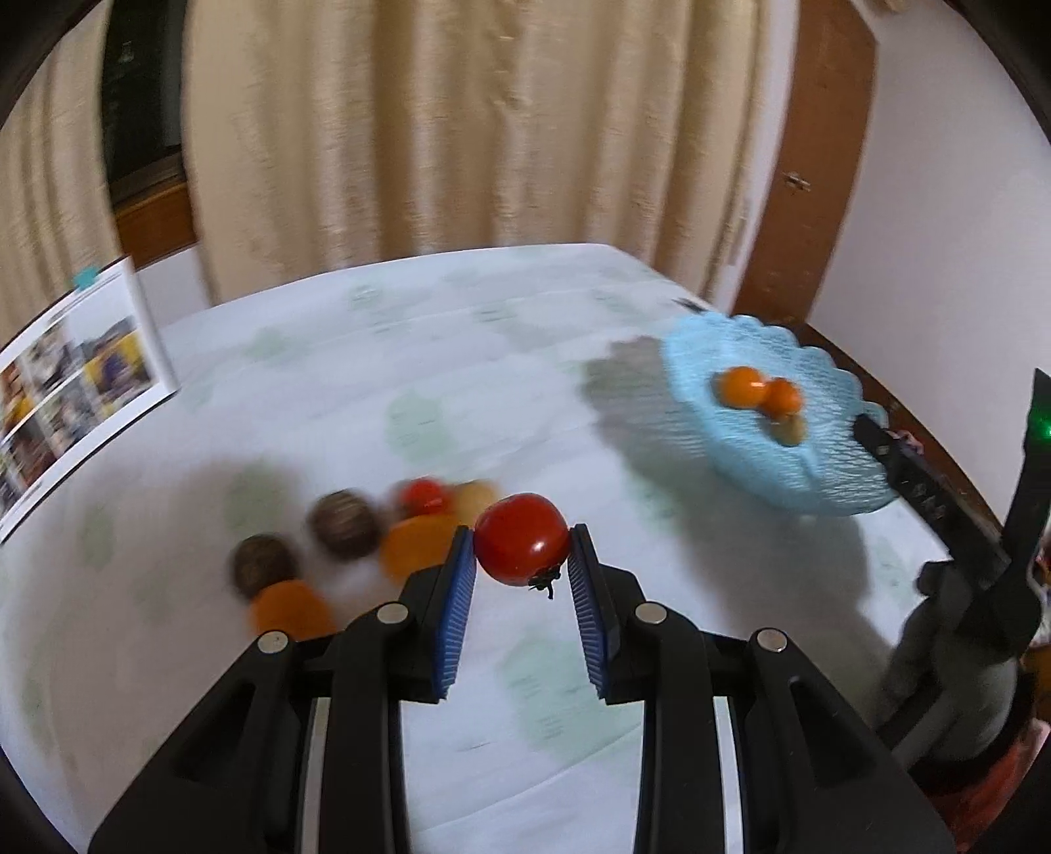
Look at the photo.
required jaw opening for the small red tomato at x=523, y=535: 2.8 cm
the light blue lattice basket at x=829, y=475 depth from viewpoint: 24.8 cm
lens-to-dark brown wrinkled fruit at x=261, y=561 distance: 15.8 cm
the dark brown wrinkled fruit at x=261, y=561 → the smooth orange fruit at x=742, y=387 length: 33.8 cm
